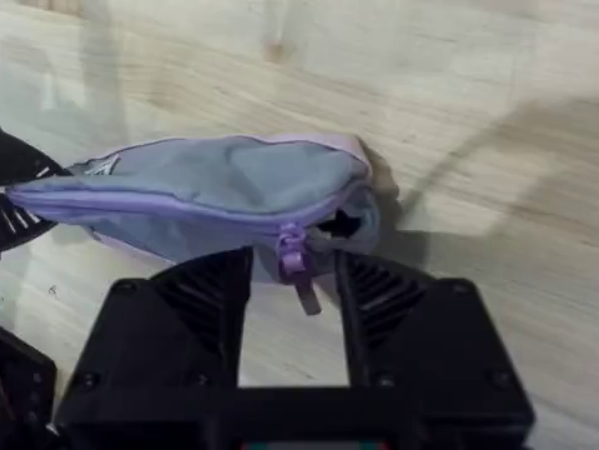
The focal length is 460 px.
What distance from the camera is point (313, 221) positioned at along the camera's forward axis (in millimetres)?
215

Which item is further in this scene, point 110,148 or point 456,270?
point 110,148

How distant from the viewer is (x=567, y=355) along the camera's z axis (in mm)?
235

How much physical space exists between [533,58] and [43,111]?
0.35 m

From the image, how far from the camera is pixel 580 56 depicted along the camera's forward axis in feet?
0.70

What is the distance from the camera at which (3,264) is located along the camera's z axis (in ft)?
1.36

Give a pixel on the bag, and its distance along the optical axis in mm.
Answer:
[196, 188], 218 mm

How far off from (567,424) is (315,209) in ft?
0.57

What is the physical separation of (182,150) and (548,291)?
0.20 meters

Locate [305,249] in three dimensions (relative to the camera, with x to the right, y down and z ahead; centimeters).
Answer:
(0.2, 1.1, 21.1)

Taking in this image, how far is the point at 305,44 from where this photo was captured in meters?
0.27

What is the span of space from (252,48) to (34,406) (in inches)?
14.40

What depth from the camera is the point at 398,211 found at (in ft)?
0.85

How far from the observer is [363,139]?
261mm

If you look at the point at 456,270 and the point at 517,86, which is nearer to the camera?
the point at 517,86

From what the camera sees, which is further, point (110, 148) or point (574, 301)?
point (110, 148)

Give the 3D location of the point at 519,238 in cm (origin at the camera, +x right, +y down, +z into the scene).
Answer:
(11.2, 0.7, 23.6)

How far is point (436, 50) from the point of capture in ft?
0.78
